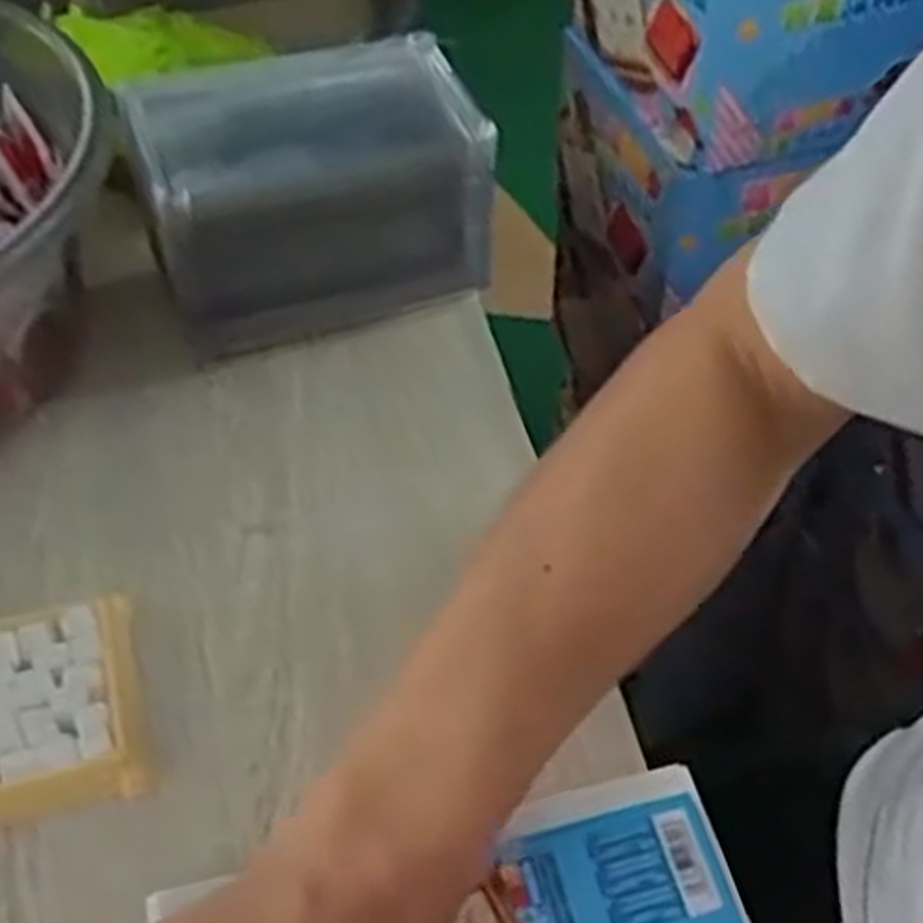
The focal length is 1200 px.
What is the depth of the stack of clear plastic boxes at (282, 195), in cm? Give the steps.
Edges: (141, 212), (495, 138)
Actual span ~ 15.9 cm
Span in the image = sqrt((495 - 141)**2 + (212 - 138)**2) = 362 px
Distance from the camera = focal length * actual span / span in the image = 1200 * 15.9 / 362 = 52.7 cm
